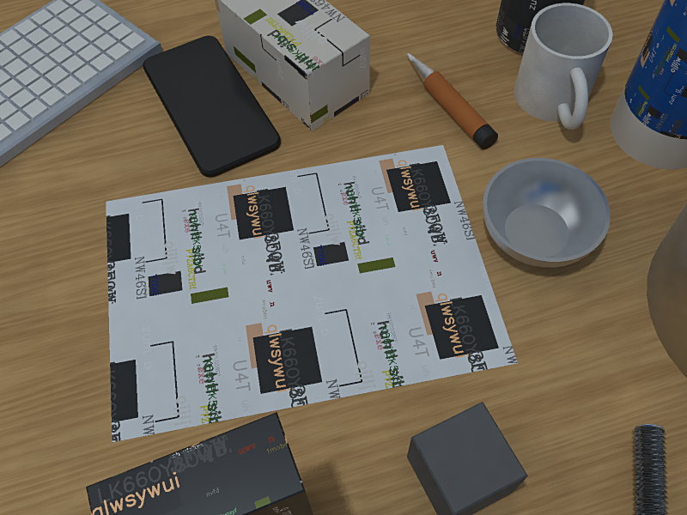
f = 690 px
what is distance between the box @ (299, 53) and pixel (169, 330)
In metres, please.

0.25

If you stretched a string from the mug @ (561, 73) straight to the phone @ (211, 106), how long would it be (metres)?

0.31

What's the spatial distance between the marker @ (456, 105) and pixel (367, 317) (metres)?

0.22

Please tell me the depth of the mug @ (561, 73) as seen from the camera. In metres, please.

0.58

For the marker @ (456, 105) and pixel (372, 343), which is farther from the camera?

marker @ (456, 105)

